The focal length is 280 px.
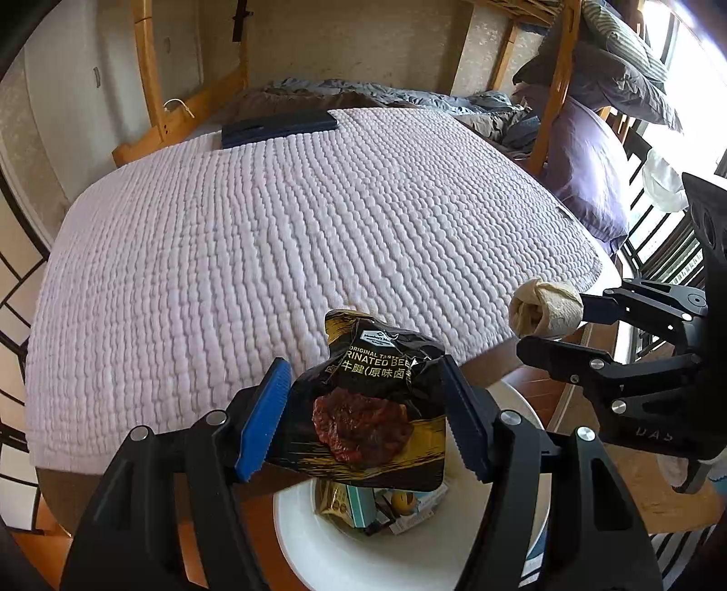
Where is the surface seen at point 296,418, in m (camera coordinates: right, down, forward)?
(-0.026, 0.048, 0.103)

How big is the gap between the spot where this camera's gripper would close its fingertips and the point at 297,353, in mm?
50

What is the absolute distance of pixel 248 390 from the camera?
0.306 feet

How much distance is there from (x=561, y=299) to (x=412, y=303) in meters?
0.101

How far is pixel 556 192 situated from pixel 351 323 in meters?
0.849

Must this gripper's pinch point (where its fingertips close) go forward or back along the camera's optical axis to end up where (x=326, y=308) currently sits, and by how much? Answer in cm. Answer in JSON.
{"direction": "forward", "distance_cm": 5.2}

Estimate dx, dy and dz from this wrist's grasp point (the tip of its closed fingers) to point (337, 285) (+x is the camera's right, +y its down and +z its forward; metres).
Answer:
(-0.016, -0.043, 0.063)

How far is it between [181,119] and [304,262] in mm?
1413

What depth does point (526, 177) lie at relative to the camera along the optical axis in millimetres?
338

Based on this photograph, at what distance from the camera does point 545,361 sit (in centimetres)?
12.0

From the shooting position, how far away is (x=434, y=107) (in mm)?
1422

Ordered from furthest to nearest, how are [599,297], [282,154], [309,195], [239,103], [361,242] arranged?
[239,103], [282,154], [309,195], [361,242], [599,297]

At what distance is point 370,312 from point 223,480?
144 mm

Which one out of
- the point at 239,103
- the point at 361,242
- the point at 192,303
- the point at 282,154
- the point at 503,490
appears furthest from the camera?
the point at 239,103

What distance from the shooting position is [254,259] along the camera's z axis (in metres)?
0.198

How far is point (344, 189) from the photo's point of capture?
0.255 meters

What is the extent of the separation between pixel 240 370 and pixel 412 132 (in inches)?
15.02

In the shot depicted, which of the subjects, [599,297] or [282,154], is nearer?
[599,297]

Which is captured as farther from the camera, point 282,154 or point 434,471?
point 282,154

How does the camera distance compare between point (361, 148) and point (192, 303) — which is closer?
point (192, 303)

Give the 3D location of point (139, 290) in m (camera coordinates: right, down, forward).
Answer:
(-0.175, -0.006, 0.170)

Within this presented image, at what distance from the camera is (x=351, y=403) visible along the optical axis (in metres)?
0.104

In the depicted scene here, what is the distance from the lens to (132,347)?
147 millimetres

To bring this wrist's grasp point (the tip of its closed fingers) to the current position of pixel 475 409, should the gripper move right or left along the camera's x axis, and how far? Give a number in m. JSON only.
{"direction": "right", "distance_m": 0.036}

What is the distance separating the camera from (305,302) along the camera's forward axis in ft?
0.601

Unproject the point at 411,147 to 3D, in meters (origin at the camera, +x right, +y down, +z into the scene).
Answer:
(0.067, -0.197, 0.326)

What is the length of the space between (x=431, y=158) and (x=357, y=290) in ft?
0.750
